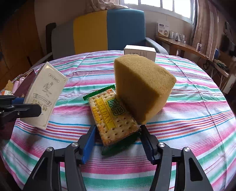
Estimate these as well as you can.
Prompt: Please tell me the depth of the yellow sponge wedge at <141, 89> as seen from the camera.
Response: 90 millimeters

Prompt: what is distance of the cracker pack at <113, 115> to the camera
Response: 119 millimeters

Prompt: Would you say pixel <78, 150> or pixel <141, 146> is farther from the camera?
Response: pixel <141, 146>

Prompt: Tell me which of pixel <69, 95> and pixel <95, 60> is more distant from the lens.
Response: pixel <95, 60>

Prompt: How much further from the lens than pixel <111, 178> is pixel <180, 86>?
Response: 107 millimeters

